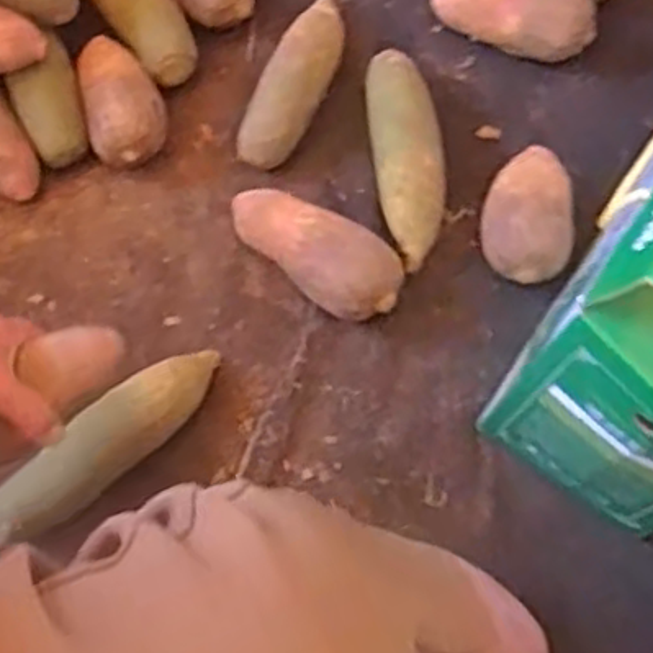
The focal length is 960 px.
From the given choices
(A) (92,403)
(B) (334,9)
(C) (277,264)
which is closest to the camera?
(A) (92,403)

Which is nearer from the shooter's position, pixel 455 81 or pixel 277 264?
pixel 277 264

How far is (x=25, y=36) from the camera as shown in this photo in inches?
30.18

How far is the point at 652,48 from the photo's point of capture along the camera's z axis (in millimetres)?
980

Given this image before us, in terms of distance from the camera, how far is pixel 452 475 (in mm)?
797

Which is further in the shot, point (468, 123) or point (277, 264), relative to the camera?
point (468, 123)

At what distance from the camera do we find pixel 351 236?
2.617ft

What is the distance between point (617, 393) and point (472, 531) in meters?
0.23

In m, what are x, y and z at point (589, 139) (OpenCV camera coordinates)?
(0.243, -0.175, 0.906)

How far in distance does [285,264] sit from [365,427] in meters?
0.14

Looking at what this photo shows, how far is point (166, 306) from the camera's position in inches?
31.76

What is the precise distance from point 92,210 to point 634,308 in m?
0.47

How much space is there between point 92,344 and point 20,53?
320mm

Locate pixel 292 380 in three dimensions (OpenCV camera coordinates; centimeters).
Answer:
(-3.0, 4.1, 80.1)

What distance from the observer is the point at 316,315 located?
2.710ft

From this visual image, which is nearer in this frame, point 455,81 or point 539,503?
point 539,503

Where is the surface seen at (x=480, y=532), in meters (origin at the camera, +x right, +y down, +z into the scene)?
(0.113, 0.151, 0.788)

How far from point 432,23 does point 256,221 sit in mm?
299

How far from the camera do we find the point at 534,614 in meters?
0.75

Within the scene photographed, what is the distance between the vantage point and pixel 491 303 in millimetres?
849

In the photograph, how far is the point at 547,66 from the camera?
912 mm

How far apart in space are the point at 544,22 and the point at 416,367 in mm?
344

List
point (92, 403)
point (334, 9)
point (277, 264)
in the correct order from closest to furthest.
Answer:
1. point (92, 403)
2. point (277, 264)
3. point (334, 9)
